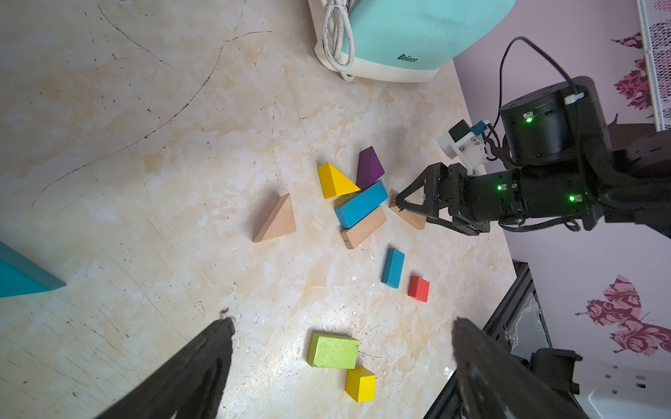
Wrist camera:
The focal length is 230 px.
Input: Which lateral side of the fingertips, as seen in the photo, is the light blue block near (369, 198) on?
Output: right
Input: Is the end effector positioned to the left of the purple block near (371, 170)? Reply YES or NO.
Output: YES
